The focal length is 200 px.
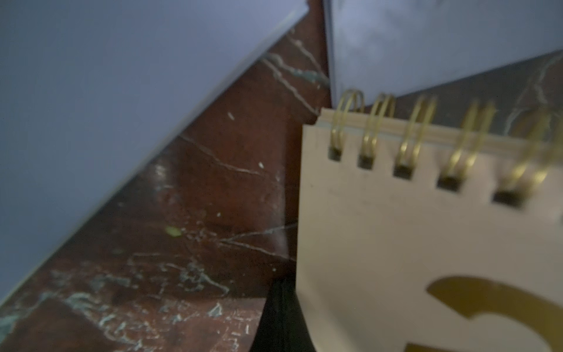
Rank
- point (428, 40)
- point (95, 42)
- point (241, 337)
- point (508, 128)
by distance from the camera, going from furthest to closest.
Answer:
point (241, 337) → point (508, 128) → point (428, 40) → point (95, 42)

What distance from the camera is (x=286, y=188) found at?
0.075 metres

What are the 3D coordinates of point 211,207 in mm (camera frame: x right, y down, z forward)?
(-25, 11, 72)

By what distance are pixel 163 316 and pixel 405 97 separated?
0.129m

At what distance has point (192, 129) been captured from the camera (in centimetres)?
6.0

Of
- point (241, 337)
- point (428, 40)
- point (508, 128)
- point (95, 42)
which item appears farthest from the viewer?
point (241, 337)

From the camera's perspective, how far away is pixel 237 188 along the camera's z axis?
2.80 inches

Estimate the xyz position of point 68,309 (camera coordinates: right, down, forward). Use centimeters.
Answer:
(-8.2, 4.9, 7.6)

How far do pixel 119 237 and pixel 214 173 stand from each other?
0.131 ft

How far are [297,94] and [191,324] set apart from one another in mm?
107

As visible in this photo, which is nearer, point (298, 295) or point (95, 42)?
point (95, 42)

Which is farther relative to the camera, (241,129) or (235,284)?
(235,284)

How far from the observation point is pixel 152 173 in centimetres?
6.3

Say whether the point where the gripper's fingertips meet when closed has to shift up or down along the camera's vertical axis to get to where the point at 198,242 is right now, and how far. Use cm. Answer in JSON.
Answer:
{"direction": "up", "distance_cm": 2.6}

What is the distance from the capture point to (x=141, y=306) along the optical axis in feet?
0.273

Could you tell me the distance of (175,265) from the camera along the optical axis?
3.09 inches

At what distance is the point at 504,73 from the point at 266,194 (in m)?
0.098

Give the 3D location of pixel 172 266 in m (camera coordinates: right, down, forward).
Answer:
(-0.043, 0.034, 0.079)

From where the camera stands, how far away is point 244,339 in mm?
107

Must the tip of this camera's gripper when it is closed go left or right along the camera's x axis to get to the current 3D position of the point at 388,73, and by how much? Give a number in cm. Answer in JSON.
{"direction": "right", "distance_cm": 3.5}

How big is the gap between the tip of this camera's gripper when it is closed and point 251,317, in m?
0.025

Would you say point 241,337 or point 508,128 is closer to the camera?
point 508,128

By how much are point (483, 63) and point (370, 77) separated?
4.2 centimetres

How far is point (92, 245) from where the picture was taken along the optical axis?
0.068m

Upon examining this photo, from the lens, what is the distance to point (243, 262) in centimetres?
8.5

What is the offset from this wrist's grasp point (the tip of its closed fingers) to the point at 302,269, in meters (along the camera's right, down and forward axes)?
(0.009, -0.012, -0.010)

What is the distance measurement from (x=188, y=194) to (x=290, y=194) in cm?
3.7
